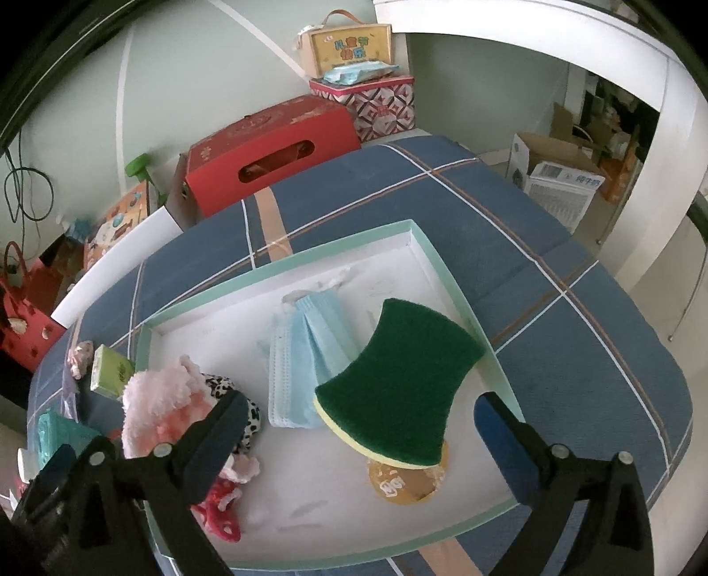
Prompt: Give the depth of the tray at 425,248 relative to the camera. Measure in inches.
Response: 8.6 inches

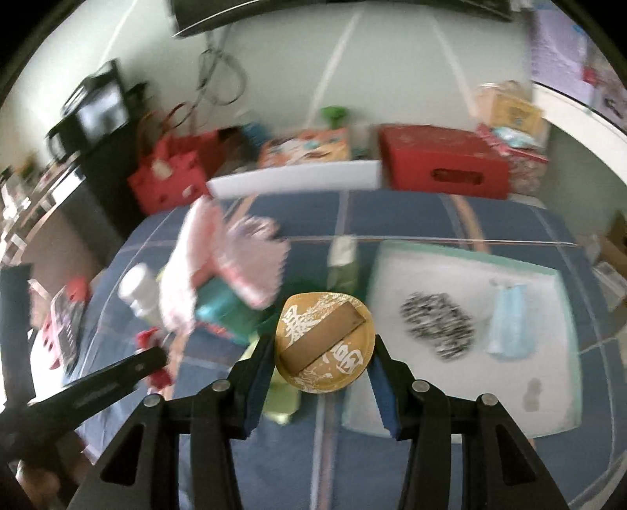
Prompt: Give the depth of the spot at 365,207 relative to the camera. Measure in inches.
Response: 16.2 inches

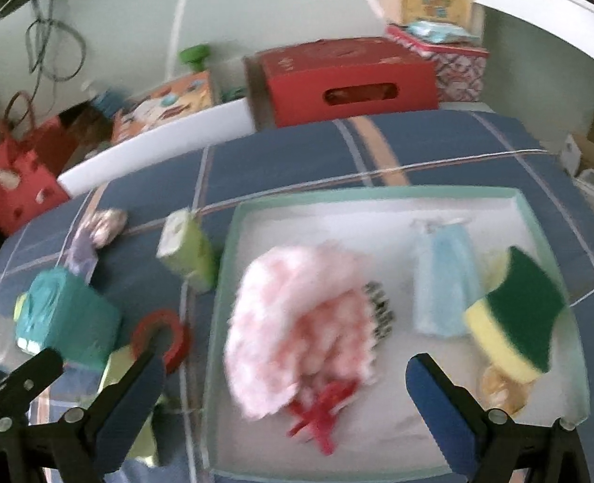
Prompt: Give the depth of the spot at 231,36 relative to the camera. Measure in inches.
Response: 22.3 inches

